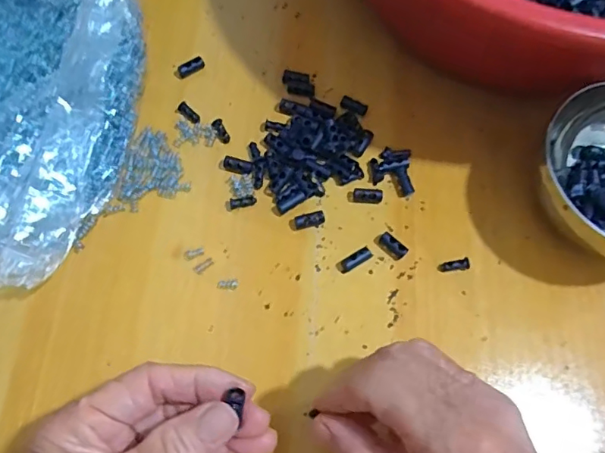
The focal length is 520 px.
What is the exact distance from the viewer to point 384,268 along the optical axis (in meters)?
0.316

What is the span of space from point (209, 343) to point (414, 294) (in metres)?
0.124

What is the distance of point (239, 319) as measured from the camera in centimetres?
29.8

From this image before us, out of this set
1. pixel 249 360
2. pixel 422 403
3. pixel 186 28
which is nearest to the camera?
pixel 422 403

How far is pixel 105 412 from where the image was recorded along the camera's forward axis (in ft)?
0.703

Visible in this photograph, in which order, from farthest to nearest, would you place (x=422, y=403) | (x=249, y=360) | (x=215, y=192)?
(x=215, y=192)
(x=249, y=360)
(x=422, y=403)

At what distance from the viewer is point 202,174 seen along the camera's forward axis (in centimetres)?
33.5

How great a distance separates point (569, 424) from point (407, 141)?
0.647ft

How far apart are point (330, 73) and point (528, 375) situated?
9.28 inches

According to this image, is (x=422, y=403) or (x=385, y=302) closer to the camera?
(x=422, y=403)

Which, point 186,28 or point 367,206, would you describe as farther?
point 186,28

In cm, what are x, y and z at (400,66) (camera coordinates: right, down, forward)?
(7.1, -11.6, 38.2)

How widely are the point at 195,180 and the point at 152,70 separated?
9.1cm

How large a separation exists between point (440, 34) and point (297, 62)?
10.4cm

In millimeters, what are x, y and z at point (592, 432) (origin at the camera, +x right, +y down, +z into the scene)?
(159, 113, 280)

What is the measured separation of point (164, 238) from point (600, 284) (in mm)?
268

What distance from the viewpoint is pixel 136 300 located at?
11.85 inches

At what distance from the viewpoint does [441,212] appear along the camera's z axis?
33.2 cm

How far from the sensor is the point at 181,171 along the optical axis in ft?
1.096

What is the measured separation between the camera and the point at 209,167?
33.7 cm

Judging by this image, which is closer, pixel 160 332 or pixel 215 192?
pixel 160 332

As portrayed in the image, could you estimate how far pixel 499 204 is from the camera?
33.7cm

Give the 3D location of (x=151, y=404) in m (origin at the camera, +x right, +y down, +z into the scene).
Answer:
(-0.067, 0.079, 0.225)
